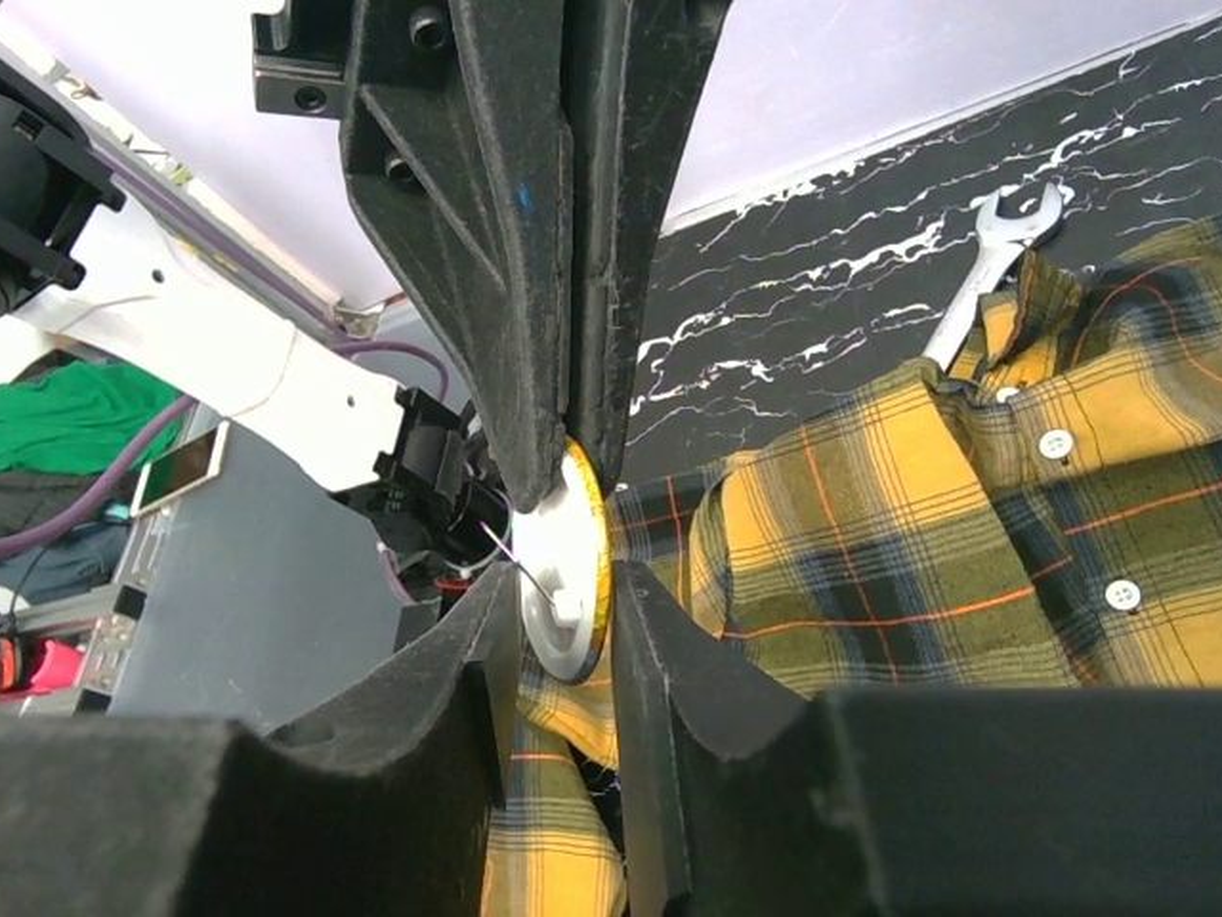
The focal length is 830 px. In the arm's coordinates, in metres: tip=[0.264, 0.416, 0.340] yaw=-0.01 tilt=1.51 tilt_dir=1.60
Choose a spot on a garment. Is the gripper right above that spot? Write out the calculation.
Garment: pixel (1064, 535)
Where the gripper would land: (916, 860)
Offset right in the image ~ 0.103 m
Offset up in the image ~ 0.113 m
Image right, in the arm's axes = (cos(yaw), sin(yaw)) = (cos(-0.01), sin(-0.01)) = (1.000, -0.010)
Image up, in the arm's axes = (-sin(yaw), cos(yaw)) = (0.010, 1.000)
Move = offset right * image right + offset up * image up = 0.103 * (1.000, -0.010) + 0.113 * (0.010, 1.000) = (0.104, 0.112) m
Target = tip + move = (0.264, 0.416) + (0.104, 0.112) = (0.368, 0.528) m
Distance to move = sqrt(0.104**2 + 0.112**2) = 0.153 m
Lined up (within 0.02 m)? 0.153 >= 0.02, so no
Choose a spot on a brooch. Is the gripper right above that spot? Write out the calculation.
Brooch: pixel (566, 574)
Where the gripper would land: (916, 860)
Offset right in the image ~ 0.010 m (as if seen from straight overhead; perspective puts the point's pixel left of the landing spot)
Offset up in the image ~ -0.007 m (as if seen from straight overhead; perspective puts the point's pixel above the landing spot)
Image right, in the arm's axes = (cos(yaw), sin(yaw)) = (cos(-0.01), sin(-0.01)) = (1.000, -0.010)
Image up, in the arm's axes = (-sin(yaw), cos(yaw)) = (0.010, 1.000)
Move = offset right * image right + offset up * image up = 0.010 * (1.000, -0.010) + (-0.007) * (0.010, 1.000) = (0.010, -0.007) m
Target = tip + move = (0.264, 0.416) + (0.010, -0.007) = (0.274, 0.409) m
Distance to move = sqrt(0.010**2 + (-0.007)**2) = 0.012 m
Lined up (within 0.02 m)? 0.012 < 0.02, so yes
